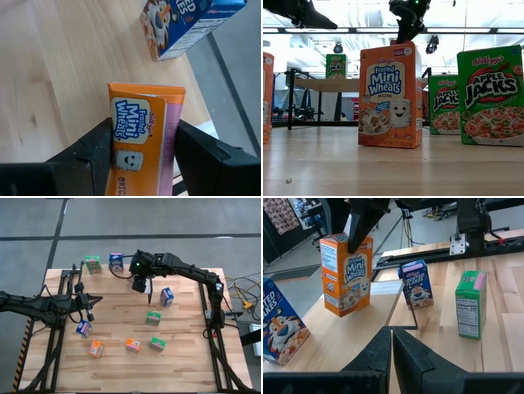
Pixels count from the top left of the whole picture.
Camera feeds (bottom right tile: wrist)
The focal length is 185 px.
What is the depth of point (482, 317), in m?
0.363
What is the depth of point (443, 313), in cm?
47.1
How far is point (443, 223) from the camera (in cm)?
339.5
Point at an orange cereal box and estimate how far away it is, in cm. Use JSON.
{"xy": [346, 274], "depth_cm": 27.9}
